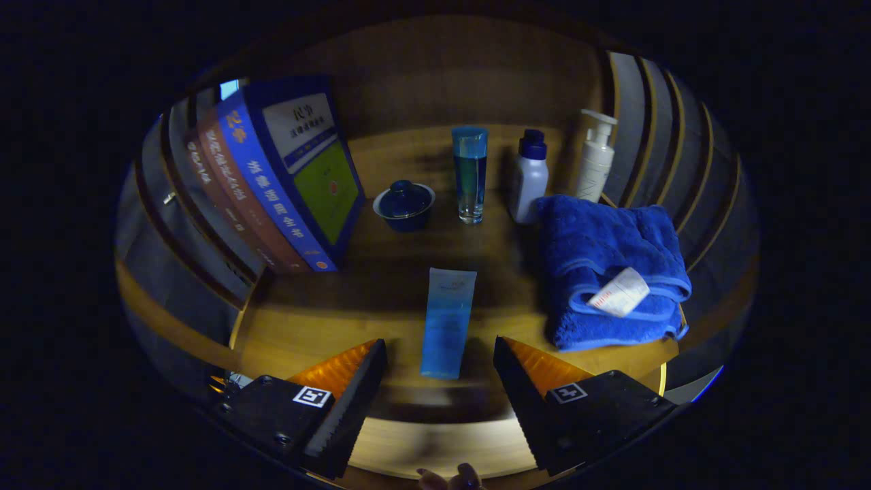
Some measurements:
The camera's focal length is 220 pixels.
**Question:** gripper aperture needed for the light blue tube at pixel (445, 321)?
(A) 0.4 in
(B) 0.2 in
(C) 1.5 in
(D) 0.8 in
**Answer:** C

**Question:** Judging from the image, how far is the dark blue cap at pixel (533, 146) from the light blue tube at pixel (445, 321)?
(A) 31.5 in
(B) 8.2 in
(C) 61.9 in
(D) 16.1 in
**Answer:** B

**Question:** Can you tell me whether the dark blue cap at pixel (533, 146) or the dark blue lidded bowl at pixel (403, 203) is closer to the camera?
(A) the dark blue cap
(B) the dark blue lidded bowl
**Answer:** A

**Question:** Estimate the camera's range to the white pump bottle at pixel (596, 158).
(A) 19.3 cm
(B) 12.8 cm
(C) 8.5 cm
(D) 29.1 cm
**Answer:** A

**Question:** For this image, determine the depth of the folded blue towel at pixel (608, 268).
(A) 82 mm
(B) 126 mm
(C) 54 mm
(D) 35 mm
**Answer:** B

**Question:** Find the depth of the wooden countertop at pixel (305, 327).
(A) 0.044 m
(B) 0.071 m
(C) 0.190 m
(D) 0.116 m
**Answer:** C

